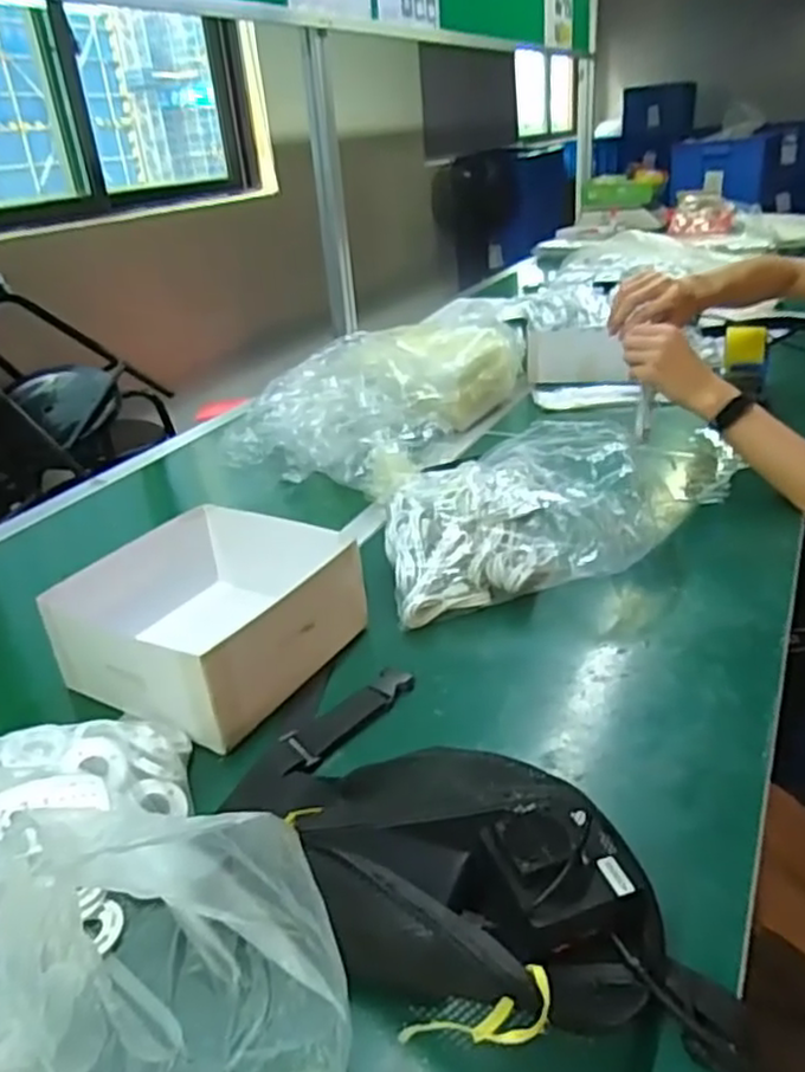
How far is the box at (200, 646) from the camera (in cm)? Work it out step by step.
Edges: (38, 609), (366, 609)
Actual span ≈ 30.0 cm
Apparent span = 366 - 38 = 328 px
Focal length ≈ 780 px
Distance from the camera = focal length * actual span / apparent span = 780 * 30.0 / 328 = 71.3 cm
